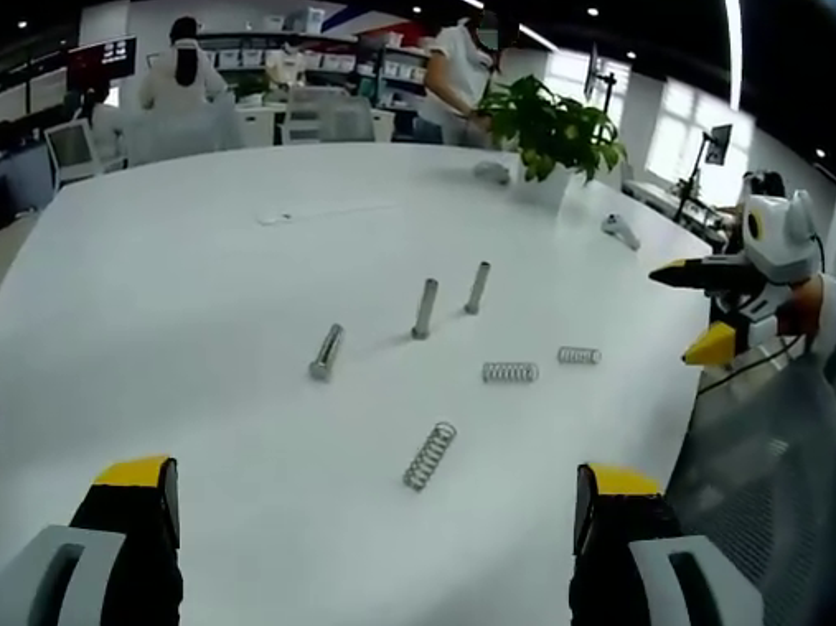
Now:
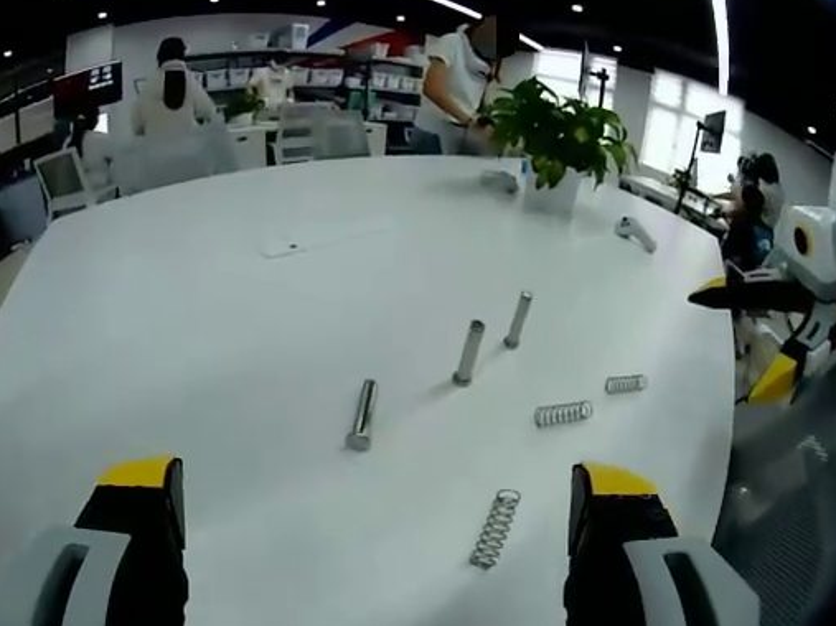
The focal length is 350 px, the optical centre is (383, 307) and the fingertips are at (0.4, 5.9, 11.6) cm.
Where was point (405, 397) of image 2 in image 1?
[367, 342]
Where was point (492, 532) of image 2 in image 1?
[426, 459]
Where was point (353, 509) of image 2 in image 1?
[307, 425]
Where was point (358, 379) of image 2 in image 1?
[327, 324]
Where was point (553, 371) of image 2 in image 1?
[510, 338]
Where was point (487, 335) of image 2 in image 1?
[442, 294]
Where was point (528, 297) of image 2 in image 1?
[488, 263]
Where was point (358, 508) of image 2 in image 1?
[312, 424]
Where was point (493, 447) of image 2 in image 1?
[440, 390]
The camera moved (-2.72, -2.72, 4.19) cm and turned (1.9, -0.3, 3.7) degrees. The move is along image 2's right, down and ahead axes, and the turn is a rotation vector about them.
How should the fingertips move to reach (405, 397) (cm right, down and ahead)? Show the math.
Match in image 1: (367, 342)
Lens distortion: small
With the camera's turn undone = (367, 342) rotated by (-1.9, 0.3, -3.7) degrees = (371, 355)
Shift in y = 355 - 397 = -42 px
Pixels from centre = 355 - 307 = 48 px
Depth = (focal length · move down - pixels from centre · move ahead) / shift = (350 · (-2.72) - 48 · 4.19) / (-42) = (-952 - 201.12) / (-42) = -1153.12 / (-42) = 27.5 cm
Right of the camera ≈ 1.8 cm
Down from the camera ≈ 7.2 cm
Offset = (right, down, depth) - fingertips = (1.8, 7.2, 27.5) - (0.4, 5.9, 11.6) = (1.4, 1.3, 15.9) cm
Between the fingers? no
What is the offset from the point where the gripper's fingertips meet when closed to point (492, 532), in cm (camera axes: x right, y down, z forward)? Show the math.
Match in image 1: (426, 459)
Lens distortion: too large to triangulate
Depth ≈ 17.1 cm
Right of the camera ≈ 6.5 cm
Down from the camera ≈ 13.6 cm
Offset = (right, down, depth) - fingertips = (6.5, 13.6, 17.1) - (0.4, 5.9, 11.6) = (6.1, 7.7, 5.5) cm
Between the fingers? no
